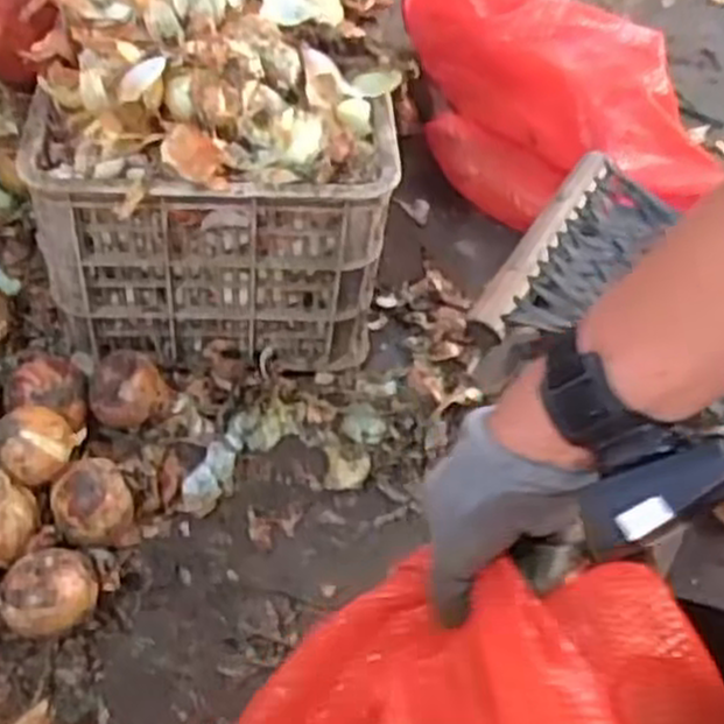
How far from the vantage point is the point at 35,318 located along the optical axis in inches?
39.37

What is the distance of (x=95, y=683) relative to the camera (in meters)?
0.79

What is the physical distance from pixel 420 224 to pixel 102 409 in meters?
0.49

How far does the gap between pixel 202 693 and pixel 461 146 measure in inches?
30.07

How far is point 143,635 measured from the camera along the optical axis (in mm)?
821

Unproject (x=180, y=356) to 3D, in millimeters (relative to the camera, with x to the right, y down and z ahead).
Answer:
(-199, -6, 980)

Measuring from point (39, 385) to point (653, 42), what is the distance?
888 millimetres

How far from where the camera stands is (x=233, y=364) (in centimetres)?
95.7

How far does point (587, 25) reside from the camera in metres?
1.21

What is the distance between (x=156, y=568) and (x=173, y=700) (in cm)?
12.4

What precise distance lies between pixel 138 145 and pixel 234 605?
434 mm

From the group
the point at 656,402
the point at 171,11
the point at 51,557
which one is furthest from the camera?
the point at 171,11

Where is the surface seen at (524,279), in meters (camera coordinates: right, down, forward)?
(0.145, -0.075, 0.830)

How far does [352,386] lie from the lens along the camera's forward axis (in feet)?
3.27

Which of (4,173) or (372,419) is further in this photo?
(4,173)

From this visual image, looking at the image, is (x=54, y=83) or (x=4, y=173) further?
(x=4, y=173)

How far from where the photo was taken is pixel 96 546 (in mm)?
844

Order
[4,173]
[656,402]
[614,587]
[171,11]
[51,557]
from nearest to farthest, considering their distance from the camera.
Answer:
[656,402] < [614,587] < [51,557] < [171,11] < [4,173]

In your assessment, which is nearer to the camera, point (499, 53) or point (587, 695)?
point (587, 695)

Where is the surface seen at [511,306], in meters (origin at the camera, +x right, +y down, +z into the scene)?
(0.130, -0.050, 0.808)

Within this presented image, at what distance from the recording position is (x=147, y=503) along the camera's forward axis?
880 millimetres

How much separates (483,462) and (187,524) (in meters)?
0.50

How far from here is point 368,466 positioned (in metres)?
0.94
